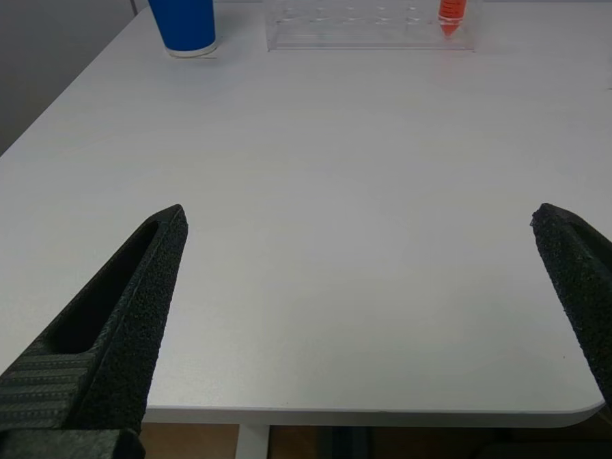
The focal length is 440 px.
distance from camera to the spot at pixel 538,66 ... 47 centimeters.
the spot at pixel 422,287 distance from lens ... 26 centimeters.
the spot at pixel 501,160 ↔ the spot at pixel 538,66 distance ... 20 centimeters.
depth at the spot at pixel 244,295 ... 26 centimeters.
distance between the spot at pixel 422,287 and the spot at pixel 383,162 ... 13 centimeters.
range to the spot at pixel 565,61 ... 48 centimeters.
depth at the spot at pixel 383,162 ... 35 centimeters.
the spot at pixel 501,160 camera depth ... 35 centimeters.
